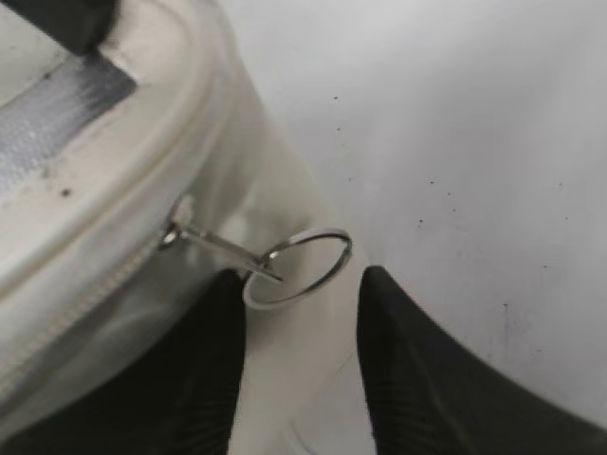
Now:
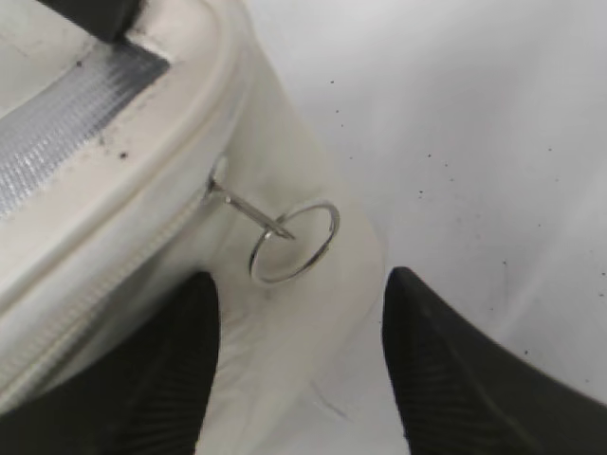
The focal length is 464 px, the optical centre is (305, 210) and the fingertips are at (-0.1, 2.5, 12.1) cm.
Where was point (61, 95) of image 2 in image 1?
[20, 112]
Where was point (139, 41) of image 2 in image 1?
[111, 56]
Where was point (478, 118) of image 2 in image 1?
[486, 142]
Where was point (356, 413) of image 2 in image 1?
out of view
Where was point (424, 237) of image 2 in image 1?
[420, 271]
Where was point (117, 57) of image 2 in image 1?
[85, 72]
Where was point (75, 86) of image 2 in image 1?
[36, 103]
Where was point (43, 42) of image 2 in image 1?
[16, 48]
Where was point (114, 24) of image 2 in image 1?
[81, 37]
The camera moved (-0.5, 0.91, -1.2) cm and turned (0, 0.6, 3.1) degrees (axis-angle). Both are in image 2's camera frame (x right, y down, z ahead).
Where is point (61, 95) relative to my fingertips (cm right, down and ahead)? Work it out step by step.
In image 1: (20, 112)
Lens distortion: small
Corrected for the turn = (20, 112) rotated by (0, -0.6, -3.1) degrees = (8, 127)
Disparity in x = 8 − 61 = -53 px
Pixels from centre = 8 − 305 = -297 px
Depth = (focal length × move right − pixels from centre × move ahead) ÷ disparity = (464 × (-0.5) − (-297) × (-1.2)) ÷ (-53) = (-232 − 356.4) ÷ (-53) = -588.4 ÷ (-53) = 11.1 cm
Right of the camera = (x − centre x) × depth ÷ focal length = (61 − 305) × 11.1 ÷ 464 = -5.8 cm
Down from the camera = (y − centre y) × depth ÷ focal length = (95 − 210) × 11.1 ÷ 464 = -2.8 cm
From the fingertips = (right, down, depth) − fingertips = (-5.8, -2.8, 11.1) − (-0.1, 2.5, 12.1) = (-5.7, -5.3, -1.0) cm
Between the fingers? no
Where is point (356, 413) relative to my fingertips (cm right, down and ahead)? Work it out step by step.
In image 1: out of view, so can't triangulate
Estimated depth ≈ 16.9 cm
Right of the camera = (x − centre x) × depth ÷ focal length = (356 − 305) × 16.9 ÷ 464 = 1.9 cm
Down from the camera = (y − centre y) × depth ÷ focal length = (413 − 210) × 16.9 ÷ 464 = 7.4 cm
From the fingertips = (right, down, depth) − fingertips = (1.9, 7.4, 16.9) − (-0.1, 2.5, 12.1) = (2.0, 4.9, 4.8) cm
Between the fingers? no
